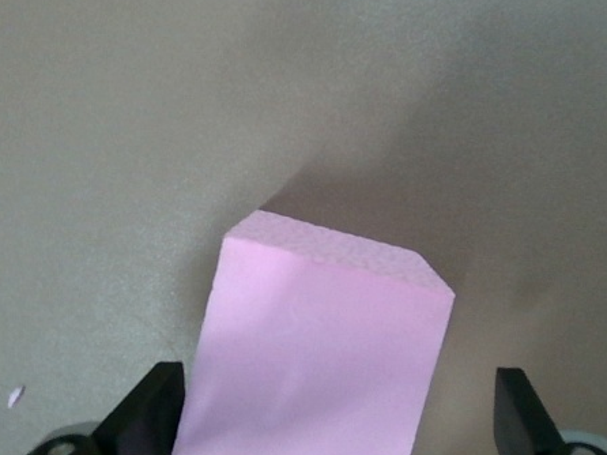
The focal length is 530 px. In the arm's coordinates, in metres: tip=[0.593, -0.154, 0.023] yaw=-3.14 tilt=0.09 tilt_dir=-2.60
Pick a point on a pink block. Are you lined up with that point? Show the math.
Pink block: at (324, 324)
Going straight down, the gripper lands at: (339, 394)
Gap right in the picture ≈ -0.003 m
Gap up in the picture ≈ 0.032 m
Picture right, in the arm's axes = (cos(yaw), sin(yaw)) = (cos(-3.14), sin(-3.14)) = (-1.000, -0.002)
Picture up, in the arm's axes = (-sin(yaw), cos(yaw)) = (0.002, -1.000)
Move = gap right · picture right + gap up · picture up = -0.003 · (-1.000, -0.002) + 0.032 · (0.002, -1.000) = (0.003, -0.032) m
Goal = tip + move = (0.593, -0.154) + (0.003, -0.032) = (0.596, -0.186) m
Distance to move = √(0.003² + (-0.032)²) = 0.032 m
Lined up (within 0.02 m)? 0.032 ≥ 0.02, so no
